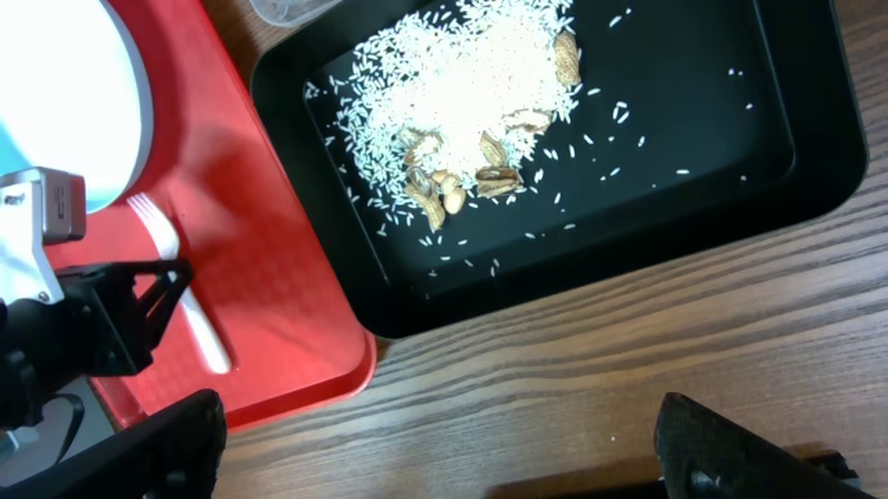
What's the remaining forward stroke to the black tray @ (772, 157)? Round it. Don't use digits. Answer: Sixteen centimetres.
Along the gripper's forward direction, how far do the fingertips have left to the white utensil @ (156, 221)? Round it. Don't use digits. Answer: Twenty-five centimetres.
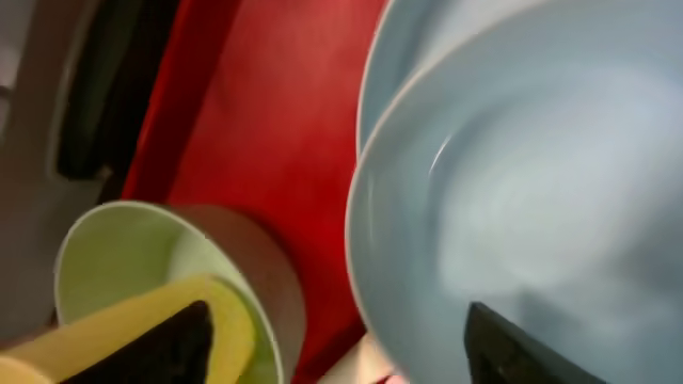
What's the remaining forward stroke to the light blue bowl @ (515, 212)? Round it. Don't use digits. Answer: Four centimetres.
